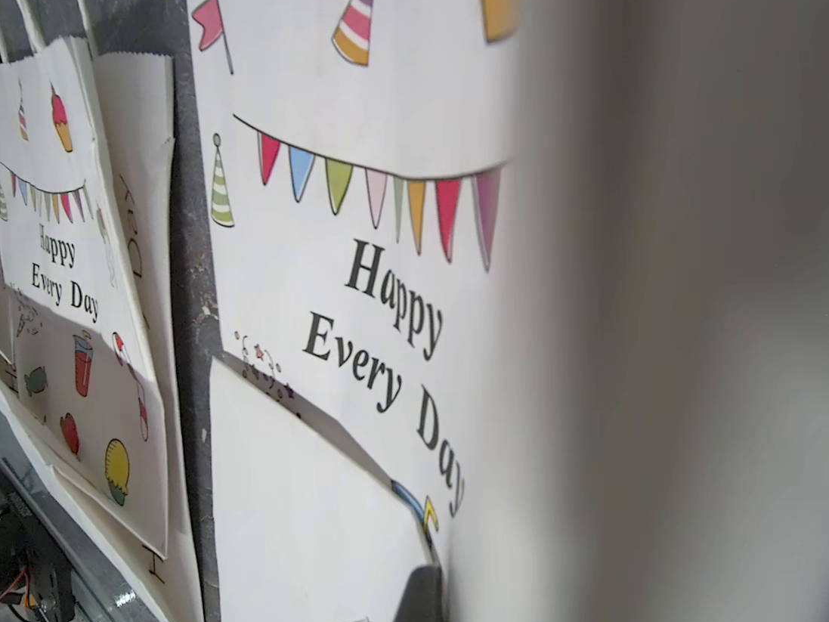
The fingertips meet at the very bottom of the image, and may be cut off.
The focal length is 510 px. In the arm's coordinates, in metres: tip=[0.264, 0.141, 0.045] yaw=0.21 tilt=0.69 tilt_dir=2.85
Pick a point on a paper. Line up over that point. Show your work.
Paper: pixel (83, 361)
Going straight down, the gripper lands at: (521, 541)
Gap right in the picture ~ -0.253 m
Gap up in the picture ~ 0.004 m
Picture right, in the arm's axes = (cos(yaw), sin(yaw)) = (cos(0.21), sin(0.21)) = (0.978, 0.208)
Picture up, in the arm's axes = (-sin(yaw), cos(yaw)) = (-0.208, 0.978)
Move = gap right * picture right + gap up * picture up = -0.253 * (0.978, 0.208) + 0.004 * (-0.208, 0.978) = (-0.248, -0.049) m
New position = tip + move = (0.264, 0.141) + (-0.248, -0.049) = (0.016, 0.092) m
Length of the move = sqrt((-0.248)**2 + (-0.049)**2) = 0.253 m
Lined up before moving (within 0.02 m)? 0.253 >= 0.02, so no
